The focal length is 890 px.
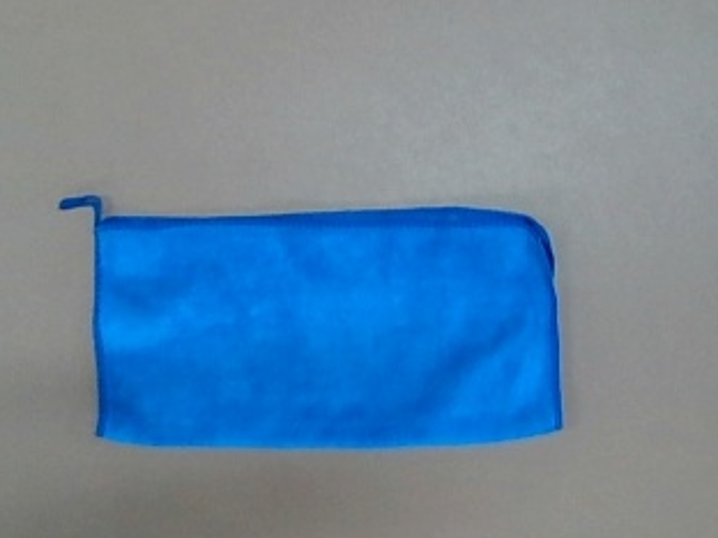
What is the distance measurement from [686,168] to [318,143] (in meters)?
0.24

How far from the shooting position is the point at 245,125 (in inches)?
23.20

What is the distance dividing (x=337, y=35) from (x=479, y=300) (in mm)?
192

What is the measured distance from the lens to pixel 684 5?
1.875ft

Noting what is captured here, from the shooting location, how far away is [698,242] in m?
0.57

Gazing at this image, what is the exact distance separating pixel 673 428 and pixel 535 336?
112 millimetres

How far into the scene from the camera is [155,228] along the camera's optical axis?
57.7 cm

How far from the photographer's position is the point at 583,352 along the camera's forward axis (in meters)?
0.58

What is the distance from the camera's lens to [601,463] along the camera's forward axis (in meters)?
0.58

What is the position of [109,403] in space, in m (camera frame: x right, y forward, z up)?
(-0.163, 0.582, -0.089)

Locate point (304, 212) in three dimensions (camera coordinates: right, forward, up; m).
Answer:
(-0.034, 0.582, 0.035)

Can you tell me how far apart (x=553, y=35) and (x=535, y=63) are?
0.81 inches

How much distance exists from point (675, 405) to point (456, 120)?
0.24 metres

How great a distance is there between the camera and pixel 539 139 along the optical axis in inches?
22.79

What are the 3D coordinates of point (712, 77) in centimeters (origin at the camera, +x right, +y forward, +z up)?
(22.6, 57.2, 12.2)

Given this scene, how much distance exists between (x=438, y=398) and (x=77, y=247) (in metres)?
0.26

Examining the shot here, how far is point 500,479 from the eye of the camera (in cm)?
58.1

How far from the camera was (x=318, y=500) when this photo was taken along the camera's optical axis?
0.59 meters
